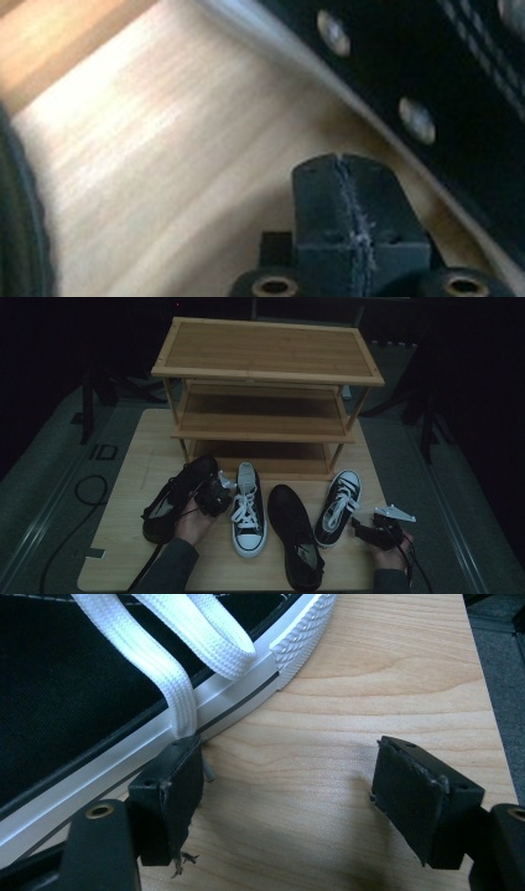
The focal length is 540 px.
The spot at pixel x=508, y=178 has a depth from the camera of 9 centimeters.
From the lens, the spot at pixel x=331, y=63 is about 11 centimeters away.
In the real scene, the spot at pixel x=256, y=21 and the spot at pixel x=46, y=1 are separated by 7 centimeters, point to point.
